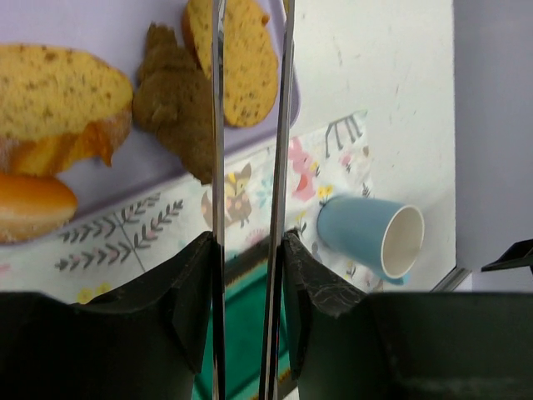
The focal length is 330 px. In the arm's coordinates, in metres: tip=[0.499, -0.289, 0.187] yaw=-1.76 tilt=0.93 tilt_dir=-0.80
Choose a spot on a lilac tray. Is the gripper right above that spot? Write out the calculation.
Lilac tray: at (108, 28)
Going straight down, the gripper lands at: (139, 196)
Offset right in the image ≈ -0.017 m
Offset up in the image ≈ 0.128 m
Image right, in the arm's axes = (cos(yaw), sin(yaw)) = (cos(-1.76), sin(-1.76)) = (-0.188, -0.982)
Image up, in the arm's axes = (-sin(yaw), cos(yaw)) = (0.982, -0.188)
Move = offset right × image right + offset up × image up = -0.017 × (-0.188, -0.982) + 0.128 × (0.982, -0.188) = (0.129, -0.007) m
Goal = tip + move = (0.499, -0.289) + (0.129, -0.007) = (0.628, -0.296) m
Length of the move = √(0.129² + (-0.007)²) = 0.129 m
Lined up (within 0.02 m)? 0.129 ≥ 0.02, so no
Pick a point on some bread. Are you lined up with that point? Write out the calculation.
Bread: at (65, 102)
Going straight down, the gripper lands at: (139, 196)
Offset right in the image ≈ -0.055 m
Offset up in the image ≈ 0.069 m
Image right, in the arm's axes = (cos(yaw), sin(yaw)) = (cos(-1.76), sin(-1.76)) = (-0.188, -0.982)
Image up, in the arm's axes = (-sin(yaw), cos(yaw)) = (0.982, -0.188)
Move = offset right × image right + offset up × image up = -0.055 × (-0.188, -0.982) + 0.069 × (0.982, -0.188) = (0.078, 0.041) m
Goal = tip + move = (0.499, -0.289) + (0.078, 0.041) = (0.577, -0.248) m
Length of the move = √(0.078² + 0.041²) = 0.088 m
Lined up (within 0.02 m)? 0.088 ≥ 0.02, so no
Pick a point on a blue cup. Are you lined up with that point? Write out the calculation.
Blue cup: at (376, 232)
Going straight down, the gripper lands at: (139, 196)
Offset right in the image ≈ 0.208 m
Offset up in the image ≈ -0.046 m
Image right, in the arm's axes = (cos(yaw), sin(yaw)) = (cos(-1.76), sin(-1.76)) = (-0.188, -0.982)
Image up, in the arm's axes = (-sin(yaw), cos(yaw)) = (0.982, -0.188)
Move = offset right × image right + offset up × image up = 0.208 × (-0.188, -0.982) + (-0.046) × (0.982, -0.188) = (-0.084, -0.196) m
Goal = tip + move = (0.499, -0.289) + (-0.084, -0.196) = (0.415, -0.485) m
Length of the move = √((-0.084)² + (-0.196)²) = 0.213 m
Lined up (within 0.02 m)? 0.213 ≥ 0.02, so no
